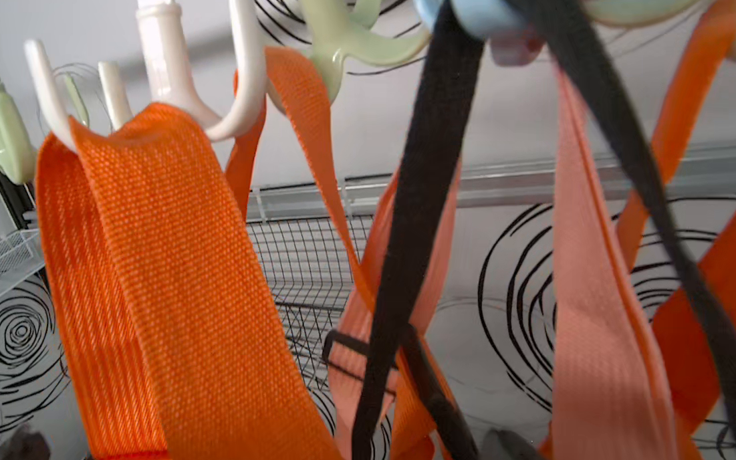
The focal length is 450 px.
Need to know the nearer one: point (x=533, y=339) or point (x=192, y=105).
Point (x=192, y=105)

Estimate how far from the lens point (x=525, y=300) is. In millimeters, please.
544 millimetres

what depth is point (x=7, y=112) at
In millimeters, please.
175 millimetres

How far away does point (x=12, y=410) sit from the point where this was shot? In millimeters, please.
681 millimetres

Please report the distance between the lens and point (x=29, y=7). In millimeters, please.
512 millimetres

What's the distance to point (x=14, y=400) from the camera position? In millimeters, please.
687 millimetres

